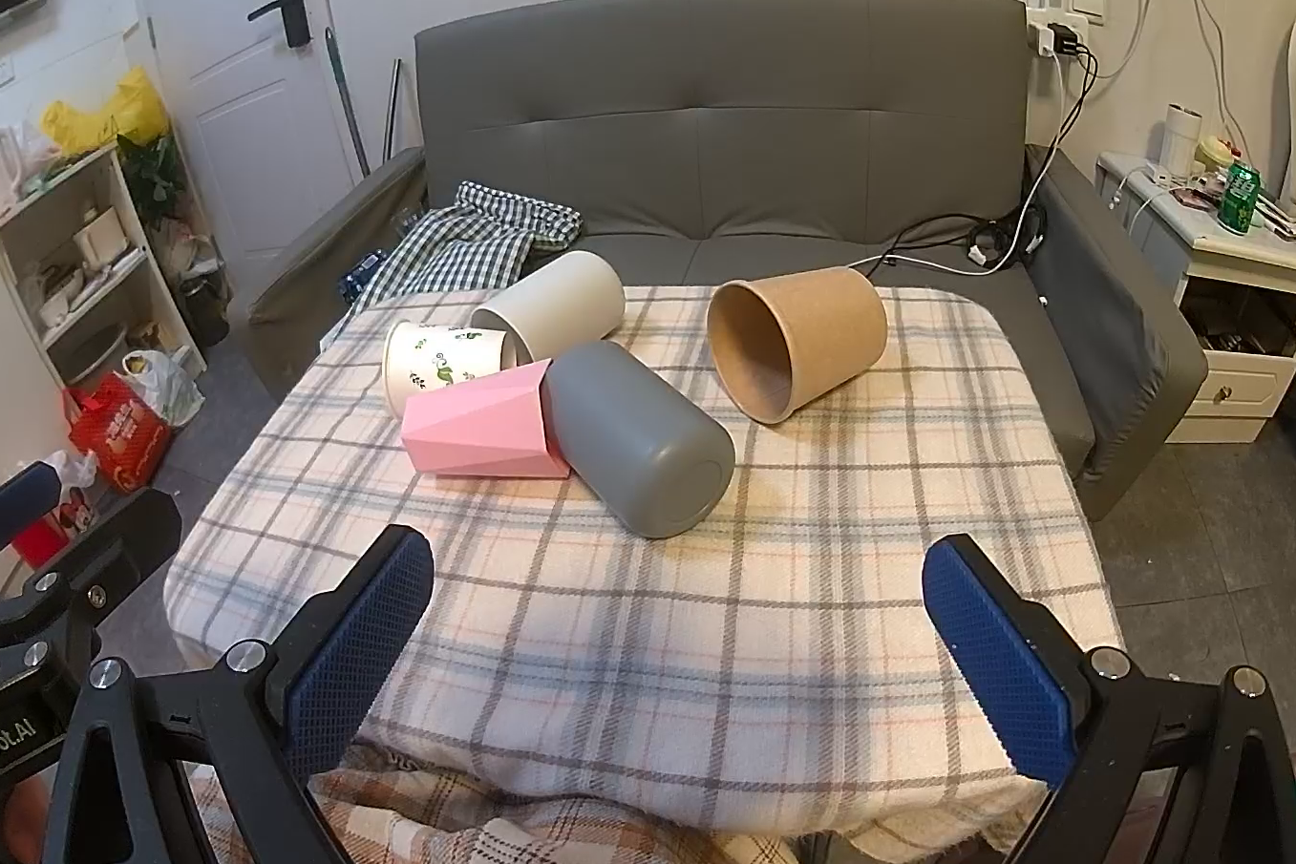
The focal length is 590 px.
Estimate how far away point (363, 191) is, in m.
1.01
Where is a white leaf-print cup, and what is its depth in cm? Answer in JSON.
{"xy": [438, 359], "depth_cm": 35.8}
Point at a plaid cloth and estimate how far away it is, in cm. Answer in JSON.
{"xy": [777, 629], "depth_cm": 25.3}
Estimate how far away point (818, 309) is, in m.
0.33
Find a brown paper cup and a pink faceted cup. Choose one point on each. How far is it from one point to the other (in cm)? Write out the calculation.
Brown paper cup: at (796, 343), depth ≈ 31.6 cm
Pink faceted cup: at (481, 431), depth ≈ 31.2 cm
Gap in the image plane ≈ 18.0 cm
Depth gap = 31.6 − 31.2 = 0.4 cm
Total distance = √(gap in the image plane² + depth gap²) = √(18.0² + 0.4²) = 18.0 cm
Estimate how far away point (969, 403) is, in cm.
36.1
